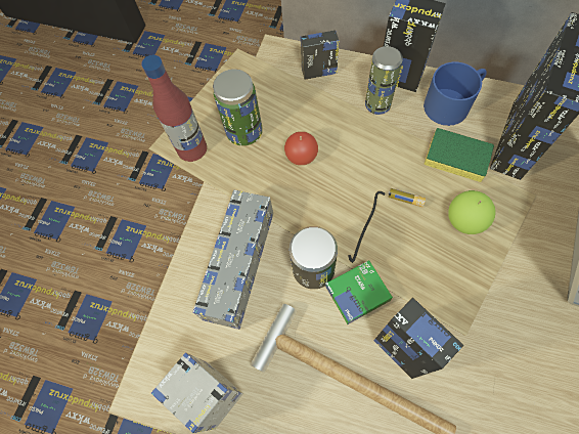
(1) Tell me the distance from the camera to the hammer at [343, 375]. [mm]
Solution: About 668 millimeters
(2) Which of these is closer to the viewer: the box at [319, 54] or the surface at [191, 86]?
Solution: The box at [319, 54]
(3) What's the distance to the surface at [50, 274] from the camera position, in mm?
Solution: About 1735 millimeters
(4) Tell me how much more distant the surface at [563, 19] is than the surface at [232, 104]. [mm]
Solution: About 152 millimeters
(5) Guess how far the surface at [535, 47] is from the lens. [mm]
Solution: About 987 millimeters
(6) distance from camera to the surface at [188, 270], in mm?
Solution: About 778 millimeters
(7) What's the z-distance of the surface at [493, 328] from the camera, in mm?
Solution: About 708 millimeters
